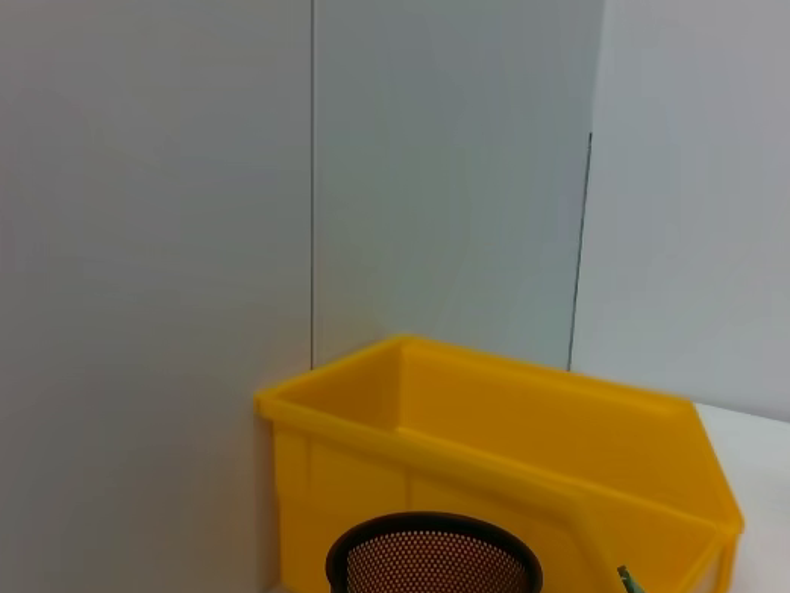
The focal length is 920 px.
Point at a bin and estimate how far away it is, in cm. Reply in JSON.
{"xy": [598, 470], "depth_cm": 51.3}
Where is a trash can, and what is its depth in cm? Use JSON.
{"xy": [432, 589], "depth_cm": 38.8}
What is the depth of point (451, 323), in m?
0.648
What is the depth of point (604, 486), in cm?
51.3
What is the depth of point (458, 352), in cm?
55.9
